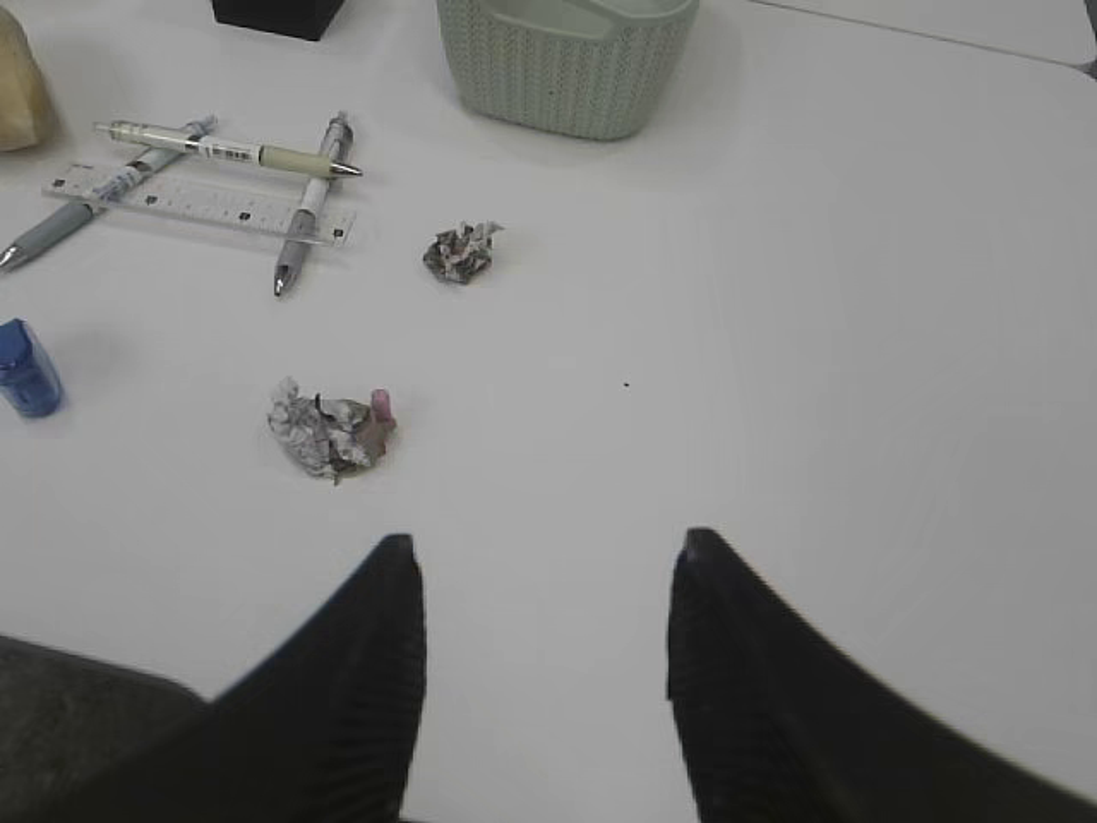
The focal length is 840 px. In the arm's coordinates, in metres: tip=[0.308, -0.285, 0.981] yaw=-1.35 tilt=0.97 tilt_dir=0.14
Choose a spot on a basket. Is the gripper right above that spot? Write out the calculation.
Basket: at (569, 67)
Going straight down, the gripper lands at: (471, 760)
Offset right in the picture ~ 0.045 m
Offset up in the picture ~ 0.356 m
Picture right, in the arm's axes = (cos(yaw), sin(yaw)) = (cos(-1.35), sin(-1.35)) = (0.219, -0.976)
Picture up, in the arm's axes = (-sin(yaw), cos(yaw)) = (0.976, 0.219)
Move = offset right * picture right + offset up * picture up = 0.045 * (0.219, -0.976) + 0.356 * (0.976, 0.219) = (0.357, 0.034) m
Target = tip + move = (0.308, -0.285) + (0.357, 0.034) = (0.665, -0.251) m
Distance to move = sqrt(0.357**2 + 0.034**2) = 0.359 m
Lined up (within 0.02 m)? 0.359 >= 0.02, so no
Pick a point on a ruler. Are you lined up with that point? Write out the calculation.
Ruler: at (165, 196)
Going straight down, the gripper lands at: (471, 760)
Offset right in the picture ~ -0.171 m
Offset up in the picture ~ 0.284 m
Picture right, in the arm's axes = (cos(yaw), sin(yaw)) = (cos(-1.35), sin(-1.35)) = (0.219, -0.976)
Picture up, in the arm's axes = (-sin(yaw), cos(yaw)) = (0.976, 0.219)
Move = offset right * picture right + offset up * picture up = -0.171 * (0.219, -0.976) + 0.284 * (0.976, 0.219) = (0.240, 0.229) m
Target = tip + move = (0.308, -0.285) + (0.240, 0.229) = (0.548, -0.056) m
Distance to move = sqrt(0.240**2 + 0.229**2) = 0.332 m
Lined up (within 0.02 m)? 0.332 >= 0.02, so no
